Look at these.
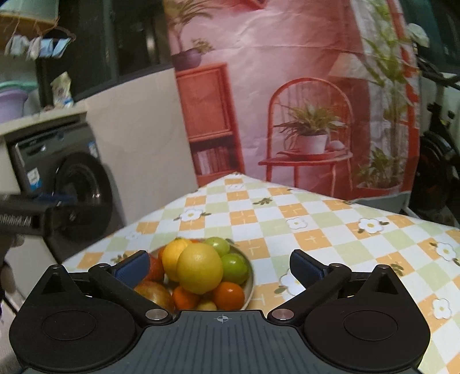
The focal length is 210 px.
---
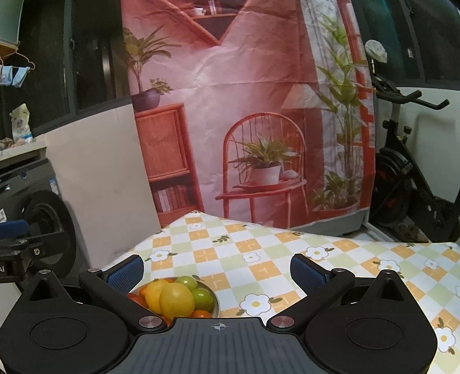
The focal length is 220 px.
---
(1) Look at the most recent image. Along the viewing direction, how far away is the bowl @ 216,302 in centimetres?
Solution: 34.7 cm
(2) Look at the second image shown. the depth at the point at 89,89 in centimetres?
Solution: 113.1 cm
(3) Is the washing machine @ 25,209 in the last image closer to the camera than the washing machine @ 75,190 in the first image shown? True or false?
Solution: True
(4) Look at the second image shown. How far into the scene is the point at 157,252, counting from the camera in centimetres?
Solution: 56.0 cm
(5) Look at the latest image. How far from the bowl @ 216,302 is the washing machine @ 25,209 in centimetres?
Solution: 98.7 cm
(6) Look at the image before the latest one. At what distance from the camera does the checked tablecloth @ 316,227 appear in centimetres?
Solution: 37.7 cm
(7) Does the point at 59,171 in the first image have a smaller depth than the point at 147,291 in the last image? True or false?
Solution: False
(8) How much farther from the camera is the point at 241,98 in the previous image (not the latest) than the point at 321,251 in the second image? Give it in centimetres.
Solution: 29.2 cm
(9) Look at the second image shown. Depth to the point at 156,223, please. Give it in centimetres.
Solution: 127.4 cm
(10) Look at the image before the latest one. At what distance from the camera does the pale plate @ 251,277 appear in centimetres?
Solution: 26.5 cm
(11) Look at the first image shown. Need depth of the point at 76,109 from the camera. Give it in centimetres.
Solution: 96.5 cm
